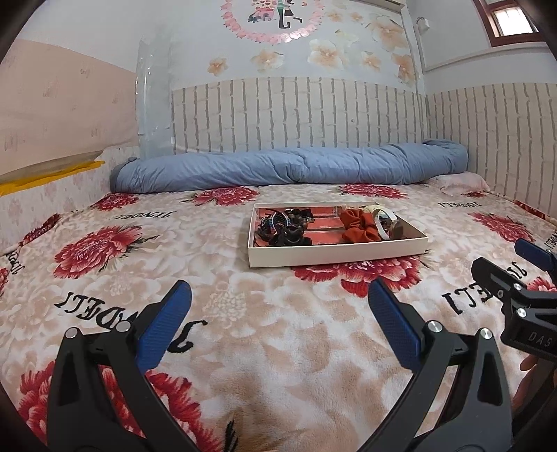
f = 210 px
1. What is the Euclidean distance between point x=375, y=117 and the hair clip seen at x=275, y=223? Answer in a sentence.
It comes to 50.3 inches.
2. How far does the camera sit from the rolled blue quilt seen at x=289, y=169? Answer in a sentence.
I'd estimate 35.8 inches.
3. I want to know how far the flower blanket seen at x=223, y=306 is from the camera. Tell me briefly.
About 9.7 inches from the camera.
